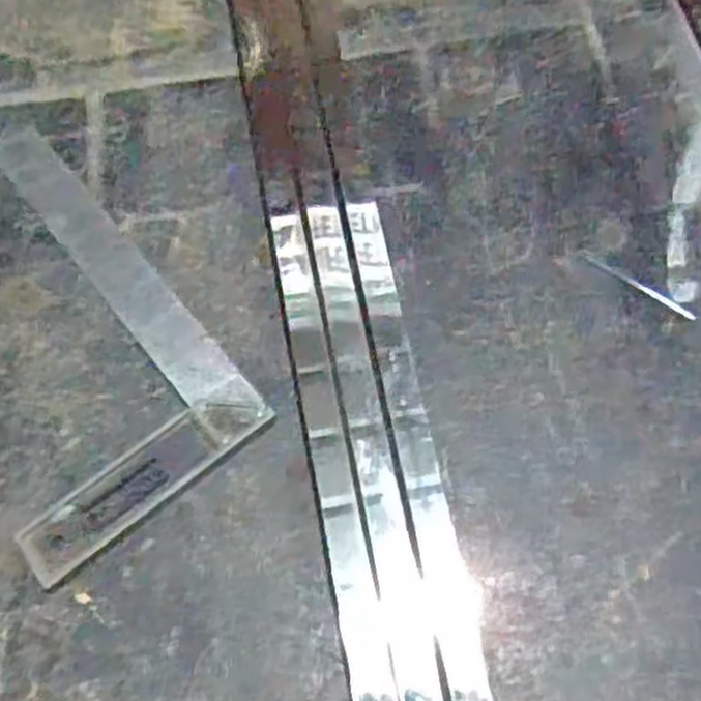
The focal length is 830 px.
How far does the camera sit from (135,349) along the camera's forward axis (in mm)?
617

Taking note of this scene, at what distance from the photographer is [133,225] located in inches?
26.23

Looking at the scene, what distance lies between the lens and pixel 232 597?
1.773 ft

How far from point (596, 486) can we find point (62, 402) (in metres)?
0.383

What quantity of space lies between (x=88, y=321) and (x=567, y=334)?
36.0cm

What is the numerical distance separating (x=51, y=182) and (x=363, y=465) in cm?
36.3

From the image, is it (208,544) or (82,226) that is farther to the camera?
(82,226)

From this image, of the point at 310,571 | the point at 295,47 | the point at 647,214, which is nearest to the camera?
the point at 310,571

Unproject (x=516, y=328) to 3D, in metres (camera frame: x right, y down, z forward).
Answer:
(0.123, -0.016, 0.613)

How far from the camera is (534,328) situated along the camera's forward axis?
2.011 ft

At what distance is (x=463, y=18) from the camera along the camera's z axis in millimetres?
745

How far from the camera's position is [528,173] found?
2.197 ft

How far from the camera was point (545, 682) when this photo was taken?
20.13 inches

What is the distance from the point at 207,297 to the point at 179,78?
0.222 metres

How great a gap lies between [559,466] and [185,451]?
0.848ft

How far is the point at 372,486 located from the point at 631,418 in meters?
0.195

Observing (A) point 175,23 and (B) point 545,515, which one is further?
(A) point 175,23

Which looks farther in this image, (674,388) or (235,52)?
(235,52)

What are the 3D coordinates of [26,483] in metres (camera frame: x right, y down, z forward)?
(-0.226, 0.092, 0.577)

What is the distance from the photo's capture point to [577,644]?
519 millimetres

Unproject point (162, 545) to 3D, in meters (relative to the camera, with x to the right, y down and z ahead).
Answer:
(-0.126, 0.130, 0.553)

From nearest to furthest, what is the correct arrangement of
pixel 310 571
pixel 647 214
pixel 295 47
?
pixel 310 571 < pixel 647 214 < pixel 295 47

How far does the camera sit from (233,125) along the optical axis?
2.290ft
